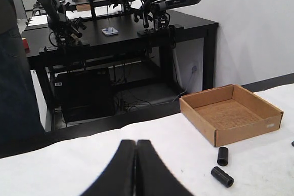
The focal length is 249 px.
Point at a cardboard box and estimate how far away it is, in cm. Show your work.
Pixel: (243, 130)
Edge pixels: (191, 123), (272, 104)
Apparent size = √((272 - 191)² + (123 - 104)²) = 83 px
Real size ≈ 17.0 cm
Distance from the camera = focal length · real size / apparent size = 249 · 17.0 / 83 = 51.0 cm
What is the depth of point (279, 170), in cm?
41.8
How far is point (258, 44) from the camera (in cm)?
119.6
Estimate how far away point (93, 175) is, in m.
0.456
